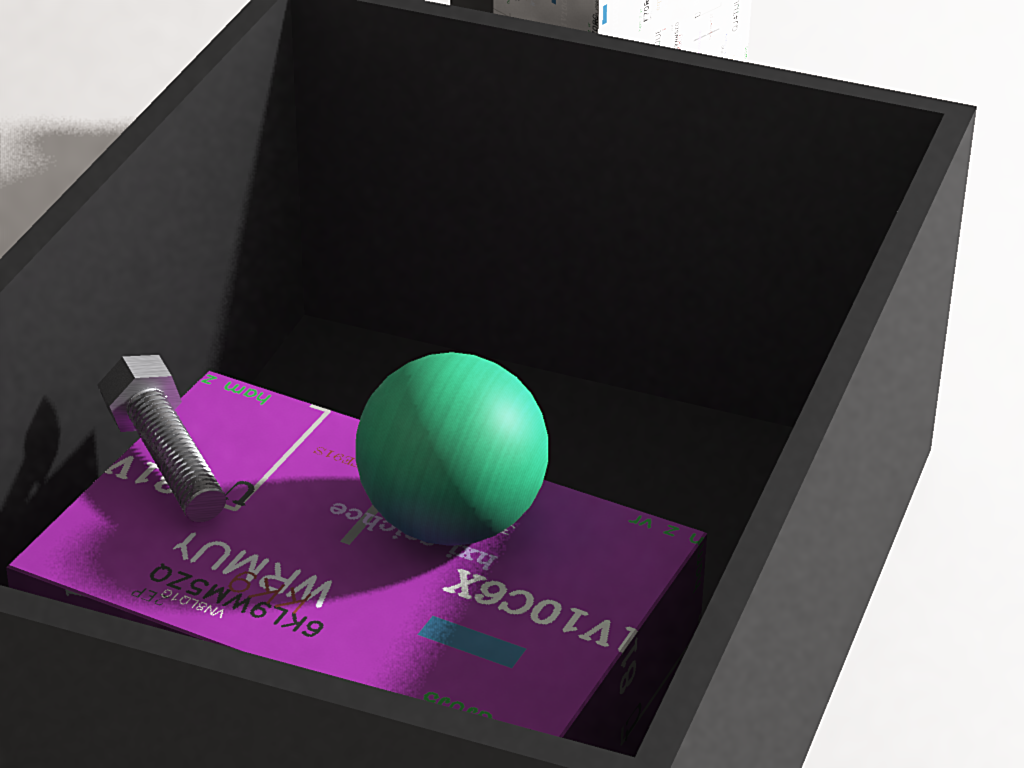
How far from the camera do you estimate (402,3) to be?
1.09 m

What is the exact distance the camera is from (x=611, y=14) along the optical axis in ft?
3.65

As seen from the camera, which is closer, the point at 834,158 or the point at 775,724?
the point at 775,724

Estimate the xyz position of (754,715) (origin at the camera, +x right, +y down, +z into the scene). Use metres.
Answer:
(0.078, 0.107, 0.845)

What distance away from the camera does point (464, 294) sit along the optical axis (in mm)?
1157

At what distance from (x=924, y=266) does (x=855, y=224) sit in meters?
0.08

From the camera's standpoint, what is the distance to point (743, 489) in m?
1.10

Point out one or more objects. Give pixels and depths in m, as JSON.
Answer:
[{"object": "ball", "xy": [451, 449], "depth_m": 0.875}]

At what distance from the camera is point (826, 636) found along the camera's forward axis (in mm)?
957

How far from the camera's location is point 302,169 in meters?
1.15

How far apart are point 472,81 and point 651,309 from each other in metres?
0.12

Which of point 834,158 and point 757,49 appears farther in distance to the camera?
point 757,49

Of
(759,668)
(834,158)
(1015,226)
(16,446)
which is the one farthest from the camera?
(1015,226)

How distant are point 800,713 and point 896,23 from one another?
594mm

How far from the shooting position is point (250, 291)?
1.13 metres

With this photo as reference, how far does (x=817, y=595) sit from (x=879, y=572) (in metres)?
0.15

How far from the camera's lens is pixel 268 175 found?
1.12 m

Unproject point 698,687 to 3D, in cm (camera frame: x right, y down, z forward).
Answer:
(5.4, 8.8, 75.7)
